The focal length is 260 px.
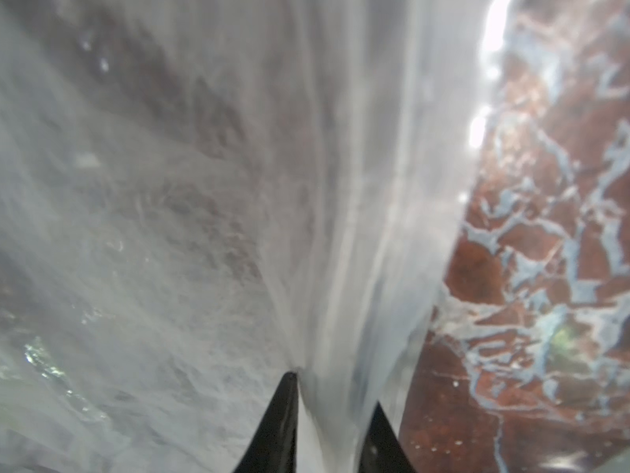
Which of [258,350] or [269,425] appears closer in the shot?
[269,425]

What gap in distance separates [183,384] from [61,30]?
12.0cm

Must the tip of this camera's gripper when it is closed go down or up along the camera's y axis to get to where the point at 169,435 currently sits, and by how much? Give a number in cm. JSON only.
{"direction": "down", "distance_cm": 5.1}

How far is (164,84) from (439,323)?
93 mm

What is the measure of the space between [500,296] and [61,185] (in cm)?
12.9

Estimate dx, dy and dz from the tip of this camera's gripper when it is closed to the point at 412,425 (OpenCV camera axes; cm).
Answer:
(3.4, 1.9, 0.6)

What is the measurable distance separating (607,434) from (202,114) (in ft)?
0.486

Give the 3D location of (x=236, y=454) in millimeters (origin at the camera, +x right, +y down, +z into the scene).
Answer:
(-41, 106, 140)

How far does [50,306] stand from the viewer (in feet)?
0.379

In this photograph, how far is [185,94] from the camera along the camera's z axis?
0.065 meters

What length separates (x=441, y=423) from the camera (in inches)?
3.80

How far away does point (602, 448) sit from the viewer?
82 mm

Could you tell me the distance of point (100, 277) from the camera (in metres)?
0.100

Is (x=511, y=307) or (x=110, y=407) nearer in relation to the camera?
(x=511, y=307)

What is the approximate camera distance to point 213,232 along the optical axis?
7.8 cm

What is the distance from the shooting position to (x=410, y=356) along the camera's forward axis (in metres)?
0.083

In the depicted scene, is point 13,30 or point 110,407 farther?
point 110,407

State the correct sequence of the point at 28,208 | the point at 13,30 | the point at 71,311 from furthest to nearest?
1. the point at 71,311
2. the point at 28,208
3. the point at 13,30

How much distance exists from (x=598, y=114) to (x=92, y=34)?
10.7 centimetres

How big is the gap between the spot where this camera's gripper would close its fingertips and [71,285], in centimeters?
10.3

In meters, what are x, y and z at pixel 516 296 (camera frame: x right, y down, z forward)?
(0.052, 0.014, 0.066)

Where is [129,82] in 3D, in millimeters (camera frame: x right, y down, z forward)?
(-45, -35, 66)

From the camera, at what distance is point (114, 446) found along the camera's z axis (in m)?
0.164

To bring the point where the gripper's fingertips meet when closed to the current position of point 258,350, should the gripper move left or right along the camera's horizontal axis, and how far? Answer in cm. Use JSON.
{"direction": "left", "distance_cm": 2.5}

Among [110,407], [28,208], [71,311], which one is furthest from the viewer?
[110,407]

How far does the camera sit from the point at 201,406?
12.5 cm

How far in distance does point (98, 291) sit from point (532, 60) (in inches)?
5.62
